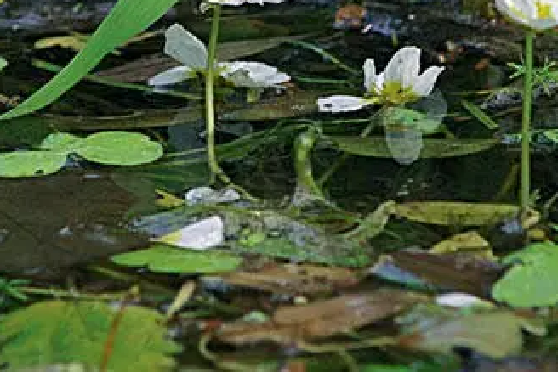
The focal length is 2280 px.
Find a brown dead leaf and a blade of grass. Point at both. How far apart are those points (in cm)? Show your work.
Brown dead leaf: at (320, 318), depth ≈ 29.4 cm
Blade of grass: at (118, 24), depth ≈ 35.5 cm
Difference in the image plane ≈ 4.9 cm
Depth difference = 35.5 - 29.4 = 6.1 cm
Total distance = √(difference in the image plane² + depth difference²) = √(4.9² + 6.1²) = 7.8 cm
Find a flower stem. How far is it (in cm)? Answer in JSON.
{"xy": [526, 123], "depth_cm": 31.9}
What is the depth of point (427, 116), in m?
0.363
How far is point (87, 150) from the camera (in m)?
0.348
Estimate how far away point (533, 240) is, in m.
0.314
